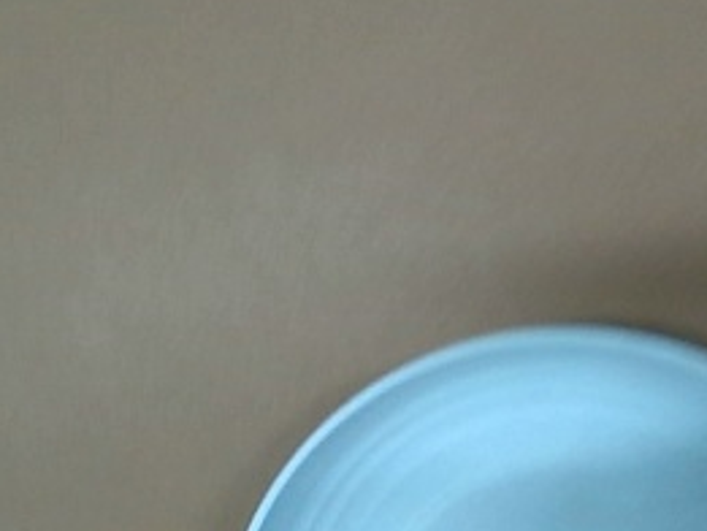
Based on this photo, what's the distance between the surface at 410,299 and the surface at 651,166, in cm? 8.2 centimetres
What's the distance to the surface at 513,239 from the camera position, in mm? 311 millimetres
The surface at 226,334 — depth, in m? 0.331 metres
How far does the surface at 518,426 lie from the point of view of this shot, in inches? 11.9 inches
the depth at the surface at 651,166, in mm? 302 millimetres
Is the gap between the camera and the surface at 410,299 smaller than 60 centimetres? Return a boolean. true
